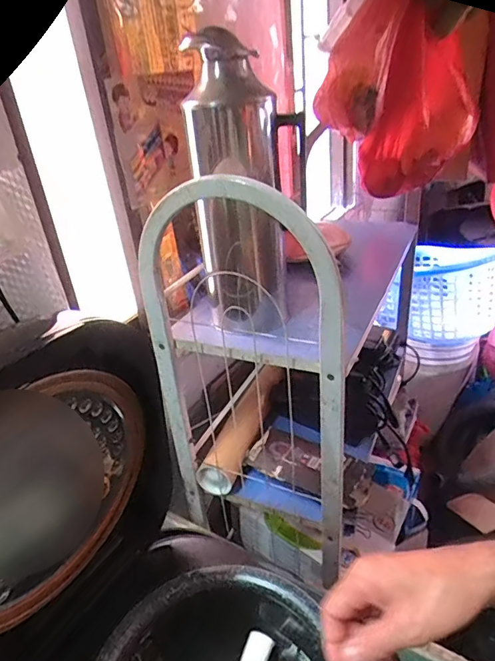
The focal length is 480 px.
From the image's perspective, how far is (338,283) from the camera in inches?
21.67

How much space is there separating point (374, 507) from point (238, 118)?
77.4 cm

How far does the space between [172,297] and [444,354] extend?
2.734 ft

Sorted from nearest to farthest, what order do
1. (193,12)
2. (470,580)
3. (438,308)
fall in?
(470,580), (193,12), (438,308)

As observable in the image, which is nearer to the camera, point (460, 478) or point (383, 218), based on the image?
point (383, 218)

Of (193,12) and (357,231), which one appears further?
(357,231)

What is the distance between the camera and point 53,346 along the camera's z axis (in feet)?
1.269

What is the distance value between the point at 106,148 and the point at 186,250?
0.251 meters

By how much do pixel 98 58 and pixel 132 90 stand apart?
74 millimetres

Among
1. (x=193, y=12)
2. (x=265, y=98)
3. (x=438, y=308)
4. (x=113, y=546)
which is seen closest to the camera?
(x=113, y=546)

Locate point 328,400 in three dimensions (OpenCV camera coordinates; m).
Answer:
(0.109, 0.094, 0.644)

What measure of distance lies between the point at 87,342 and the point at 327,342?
31.2cm

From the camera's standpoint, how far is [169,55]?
80.0 cm

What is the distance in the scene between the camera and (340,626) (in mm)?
372

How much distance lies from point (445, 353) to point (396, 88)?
81.4 centimetres

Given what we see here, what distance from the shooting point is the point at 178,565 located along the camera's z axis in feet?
1.852

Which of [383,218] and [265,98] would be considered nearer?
[265,98]

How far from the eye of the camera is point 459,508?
4.247 ft

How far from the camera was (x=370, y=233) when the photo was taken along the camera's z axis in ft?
3.962

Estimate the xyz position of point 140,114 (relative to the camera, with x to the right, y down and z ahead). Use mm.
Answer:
(-170, -342, 763)

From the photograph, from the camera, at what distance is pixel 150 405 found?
1.570 ft

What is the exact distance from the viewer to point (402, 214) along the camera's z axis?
1136 millimetres

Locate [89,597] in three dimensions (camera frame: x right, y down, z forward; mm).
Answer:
(-167, 282, 507)
